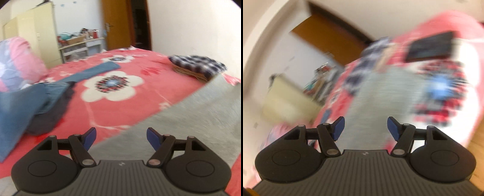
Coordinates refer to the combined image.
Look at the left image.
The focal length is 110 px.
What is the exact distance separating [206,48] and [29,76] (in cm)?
182.2

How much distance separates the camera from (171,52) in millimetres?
1558

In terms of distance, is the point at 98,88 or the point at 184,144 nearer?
the point at 184,144

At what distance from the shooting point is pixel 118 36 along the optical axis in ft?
6.848

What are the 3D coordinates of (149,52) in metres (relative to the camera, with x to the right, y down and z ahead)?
(0.248, -0.441, 0.884)

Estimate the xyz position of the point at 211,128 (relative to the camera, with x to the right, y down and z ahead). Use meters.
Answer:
(0.172, 0.048, 0.160)

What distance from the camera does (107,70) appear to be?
1.792 ft

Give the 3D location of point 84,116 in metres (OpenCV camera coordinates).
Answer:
(-0.099, 0.034, 0.291)

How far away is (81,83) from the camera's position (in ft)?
1.550

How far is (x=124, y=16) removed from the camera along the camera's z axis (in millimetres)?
1965

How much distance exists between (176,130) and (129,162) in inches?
6.03

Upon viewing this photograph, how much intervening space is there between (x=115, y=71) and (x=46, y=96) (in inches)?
13.63

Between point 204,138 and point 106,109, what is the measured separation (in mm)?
243

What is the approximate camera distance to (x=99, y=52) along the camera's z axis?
203.2 cm

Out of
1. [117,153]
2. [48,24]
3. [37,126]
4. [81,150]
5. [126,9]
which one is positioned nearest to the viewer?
[81,150]

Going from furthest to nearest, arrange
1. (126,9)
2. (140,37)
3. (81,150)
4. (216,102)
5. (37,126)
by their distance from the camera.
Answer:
(140,37), (126,9), (37,126), (216,102), (81,150)

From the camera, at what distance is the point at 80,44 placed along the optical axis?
1.776m

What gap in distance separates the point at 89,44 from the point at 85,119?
200.1cm

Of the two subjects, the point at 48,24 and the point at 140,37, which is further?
the point at 140,37

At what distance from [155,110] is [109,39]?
215.5 centimetres

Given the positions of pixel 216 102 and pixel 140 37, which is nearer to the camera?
pixel 216 102

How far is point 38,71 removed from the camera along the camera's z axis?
616 millimetres

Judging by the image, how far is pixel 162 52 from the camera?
1739 millimetres
